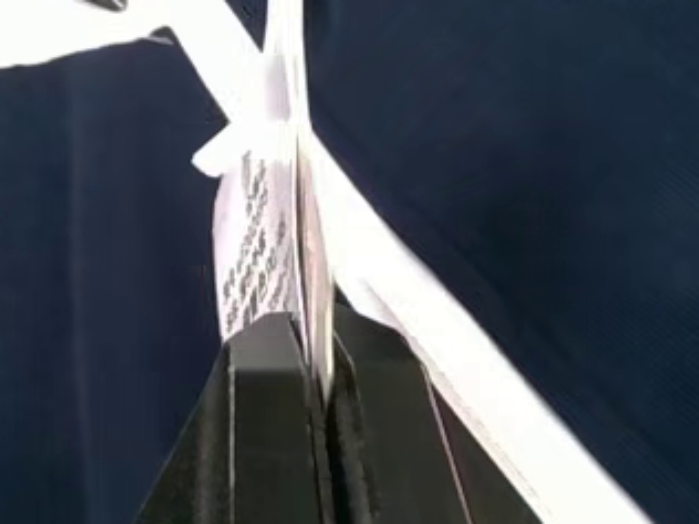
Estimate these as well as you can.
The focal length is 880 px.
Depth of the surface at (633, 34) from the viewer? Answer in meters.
approx. 0.171m
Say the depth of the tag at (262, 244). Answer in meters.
approx. 0.109m
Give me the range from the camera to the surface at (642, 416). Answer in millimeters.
approx. 132mm
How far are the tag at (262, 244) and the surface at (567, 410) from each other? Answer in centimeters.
approx. 5.7cm
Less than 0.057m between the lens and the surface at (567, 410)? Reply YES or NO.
NO
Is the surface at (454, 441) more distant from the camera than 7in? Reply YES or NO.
NO
